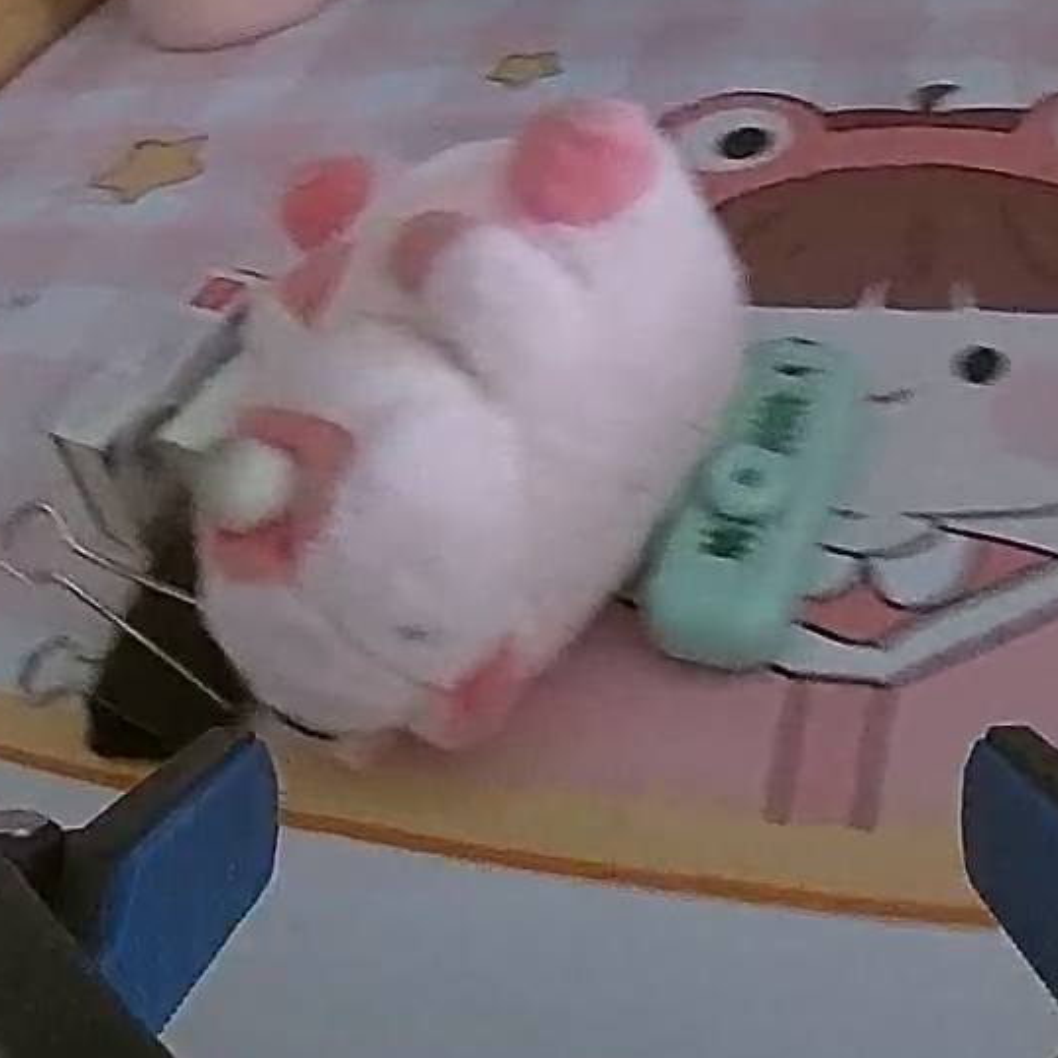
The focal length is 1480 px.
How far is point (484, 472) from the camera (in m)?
0.21
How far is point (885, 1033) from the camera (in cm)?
18.4
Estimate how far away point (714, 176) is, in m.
0.34
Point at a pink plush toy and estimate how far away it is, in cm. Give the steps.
Pixel: (494, 360)
Endpoints: (374, 734), (565, 105)
Size in the image = √((565 − 374)² + (734 − 105)²) = 657 px
Real size ≈ 9.7 cm
Distance from the camera = focal length × real size ÷ size in the image = 1480 × 9.7 ÷ 657 = 21.9 cm
